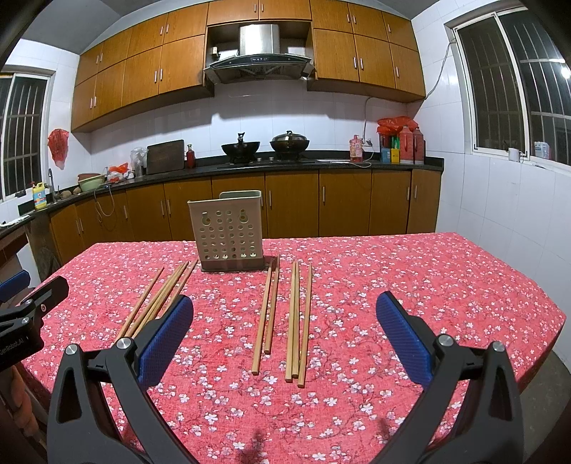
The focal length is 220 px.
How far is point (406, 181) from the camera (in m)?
1.549
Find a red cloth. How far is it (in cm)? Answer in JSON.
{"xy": [231, 414], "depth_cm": 14.8}
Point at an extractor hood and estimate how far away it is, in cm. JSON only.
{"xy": [260, 60], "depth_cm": 128.6}
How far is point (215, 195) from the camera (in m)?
1.475
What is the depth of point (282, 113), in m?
1.833
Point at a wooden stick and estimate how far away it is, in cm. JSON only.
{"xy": [310, 274], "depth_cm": 39.4}
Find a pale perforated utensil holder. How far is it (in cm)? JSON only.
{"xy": [227, 224], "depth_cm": 38.2}
